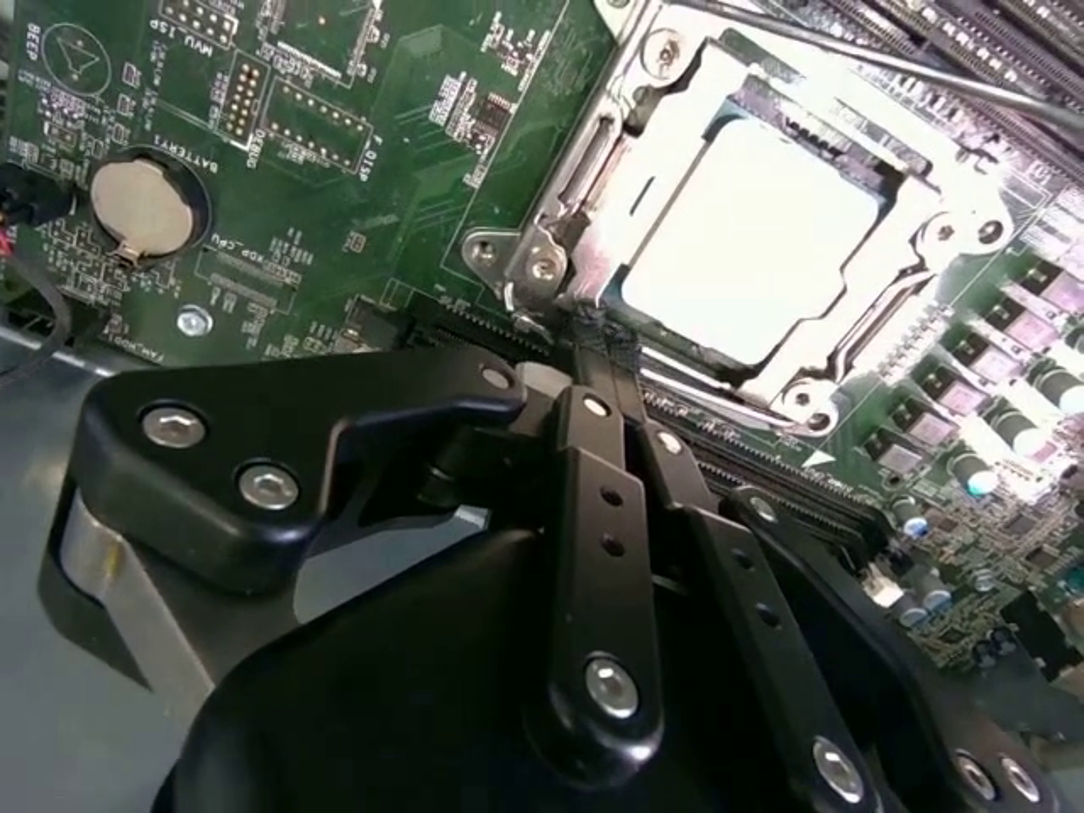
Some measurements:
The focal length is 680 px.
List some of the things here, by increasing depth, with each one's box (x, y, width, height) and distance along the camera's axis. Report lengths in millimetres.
- green motherboard: [7, 0, 1077, 664]; 135 mm
- cylindrical capacitor: [1035, 368, 49, 49]; 157 mm
- cylindrical capacitor: [991, 410, 56, 47]; 164 mm
- cylindrical capacitor: [948, 452, 51, 46]; 169 mm
- cylindrical capacitor: [891, 496, 39, 43]; 178 mm
- cylindrical capacitor: [911, 567, 41, 46]; 193 mm
- cylindrical capacitor: [971, 567, 27, 26]; 197 mm
- cylindrical capacitor: [893, 593, 37, 35]; 198 mm
- cylindrical capacitor: [1064, 564, 20, 34]; 198 mm
- cylindrical capacitor: [989, 627, 27, 28]; 210 mm
- cylindrical capacitor: [971, 640, 27, 29]; 214 mm

